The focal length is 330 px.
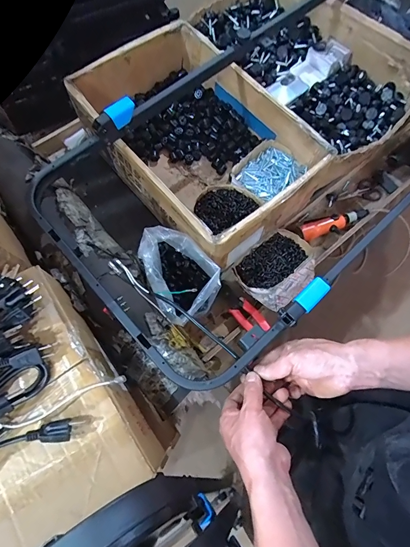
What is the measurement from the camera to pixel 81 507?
1.279ft

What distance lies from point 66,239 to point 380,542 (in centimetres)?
55.8

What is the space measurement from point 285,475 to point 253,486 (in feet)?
0.150

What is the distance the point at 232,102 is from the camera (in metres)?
0.859

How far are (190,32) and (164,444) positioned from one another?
91.8cm

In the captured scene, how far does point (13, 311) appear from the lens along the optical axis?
1.368 ft

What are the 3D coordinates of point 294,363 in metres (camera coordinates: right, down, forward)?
(0.126, 0.127, 0.465)

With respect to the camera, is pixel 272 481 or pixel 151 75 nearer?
pixel 272 481

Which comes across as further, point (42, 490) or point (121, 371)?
point (121, 371)

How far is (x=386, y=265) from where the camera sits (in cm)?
161.8

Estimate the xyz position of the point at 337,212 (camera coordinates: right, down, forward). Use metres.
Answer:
(0.346, -0.159, 0.864)

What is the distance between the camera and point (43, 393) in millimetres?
435

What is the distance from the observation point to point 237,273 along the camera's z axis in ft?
2.433

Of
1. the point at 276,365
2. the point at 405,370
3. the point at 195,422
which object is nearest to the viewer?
the point at 405,370

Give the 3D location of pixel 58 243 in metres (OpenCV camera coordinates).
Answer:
(-0.241, -0.050, 0.544)

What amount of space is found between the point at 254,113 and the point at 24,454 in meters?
0.822

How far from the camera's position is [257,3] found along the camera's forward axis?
0.961 metres

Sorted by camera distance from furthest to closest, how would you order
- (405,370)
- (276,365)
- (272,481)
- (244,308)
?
1. (244,308)
2. (276,365)
3. (405,370)
4. (272,481)

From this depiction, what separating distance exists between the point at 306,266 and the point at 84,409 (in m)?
0.506

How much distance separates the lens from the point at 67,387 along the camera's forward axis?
17.15 inches

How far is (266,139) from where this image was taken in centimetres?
81.2

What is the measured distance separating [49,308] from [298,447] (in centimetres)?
46.4

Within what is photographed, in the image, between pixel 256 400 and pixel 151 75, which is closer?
pixel 256 400
